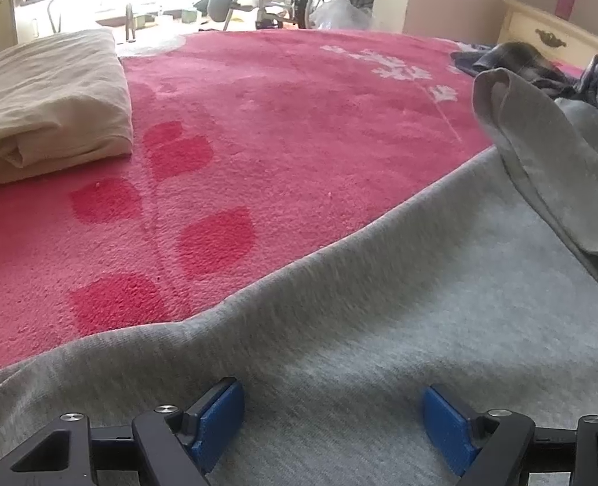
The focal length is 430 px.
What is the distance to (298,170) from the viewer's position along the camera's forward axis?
0.281 m

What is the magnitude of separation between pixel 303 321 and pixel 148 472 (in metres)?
0.093

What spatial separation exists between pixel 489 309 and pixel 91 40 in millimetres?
423

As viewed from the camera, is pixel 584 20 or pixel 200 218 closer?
pixel 200 218

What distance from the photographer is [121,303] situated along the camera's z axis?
0.602 ft

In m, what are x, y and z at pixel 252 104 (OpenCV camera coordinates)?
(-0.040, -0.117, 0.355)

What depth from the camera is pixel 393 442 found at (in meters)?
0.131

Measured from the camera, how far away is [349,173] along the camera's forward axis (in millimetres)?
285

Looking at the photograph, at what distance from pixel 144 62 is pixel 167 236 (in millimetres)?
289

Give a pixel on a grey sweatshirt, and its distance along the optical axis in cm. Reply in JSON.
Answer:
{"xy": [390, 303], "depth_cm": 17.6}

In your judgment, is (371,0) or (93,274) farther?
(371,0)

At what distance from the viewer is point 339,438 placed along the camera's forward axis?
135 mm

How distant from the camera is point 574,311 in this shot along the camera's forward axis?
188 mm

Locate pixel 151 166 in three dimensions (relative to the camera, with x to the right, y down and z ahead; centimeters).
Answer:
(-9.7, -5.2, 27.3)

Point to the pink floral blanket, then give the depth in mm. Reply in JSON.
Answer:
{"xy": [273, 100], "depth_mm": 364}

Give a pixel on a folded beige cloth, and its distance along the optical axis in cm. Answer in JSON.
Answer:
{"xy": [13, 105], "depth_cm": 25.8}

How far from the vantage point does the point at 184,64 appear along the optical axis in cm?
41.7

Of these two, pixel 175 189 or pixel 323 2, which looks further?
pixel 323 2

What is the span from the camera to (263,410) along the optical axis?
0.455 ft

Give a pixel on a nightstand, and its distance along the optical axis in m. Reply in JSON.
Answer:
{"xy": [546, 29], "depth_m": 1.224}

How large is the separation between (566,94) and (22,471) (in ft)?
1.981
